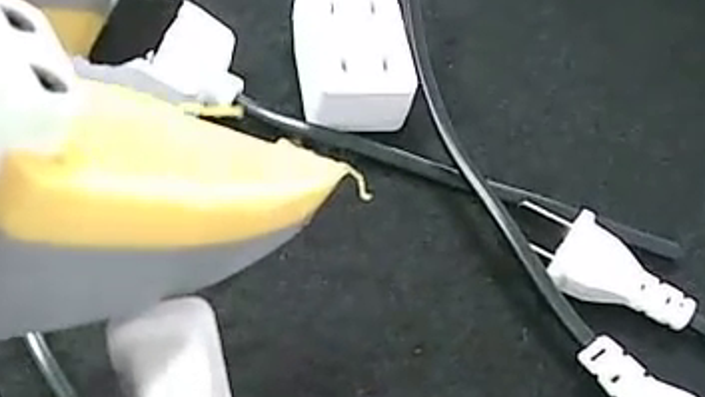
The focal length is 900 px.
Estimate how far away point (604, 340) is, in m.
0.23
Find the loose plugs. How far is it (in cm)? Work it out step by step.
Position in the image: (614, 270)
Edges: (574, 298), (621, 243)
Span in the image = √((621 - 574)² + (298 - 243)²) = 72 px
Physical span ≈ 1.9 cm
Distance = focal length × physical span / span in the image = 900 × 1.9 / 72 = 23.8 cm
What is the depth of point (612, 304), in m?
0.24
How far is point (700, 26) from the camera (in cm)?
29.8
